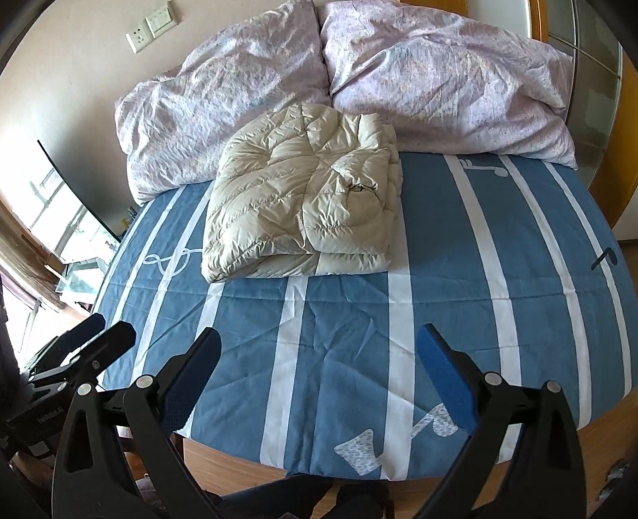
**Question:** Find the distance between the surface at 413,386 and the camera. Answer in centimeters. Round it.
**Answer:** I'd estimate 22 cm.

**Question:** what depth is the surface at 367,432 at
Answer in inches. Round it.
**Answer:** 8 in, roughly.

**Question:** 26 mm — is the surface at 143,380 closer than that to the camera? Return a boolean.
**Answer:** False

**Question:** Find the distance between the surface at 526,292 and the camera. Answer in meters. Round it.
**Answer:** Maybe 0.23 m.

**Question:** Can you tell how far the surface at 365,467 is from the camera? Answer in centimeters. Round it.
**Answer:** Around 18 cm.

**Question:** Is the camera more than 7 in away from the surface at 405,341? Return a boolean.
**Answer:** True

